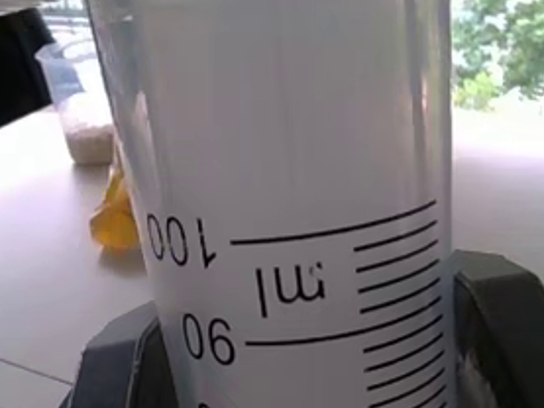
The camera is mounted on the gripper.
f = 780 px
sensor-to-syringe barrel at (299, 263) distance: 8 centimetres
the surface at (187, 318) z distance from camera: 8 centimetres
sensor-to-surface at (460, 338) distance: 9 centimetres
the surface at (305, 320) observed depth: 8 centimetres
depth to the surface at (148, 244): 8 centimetres
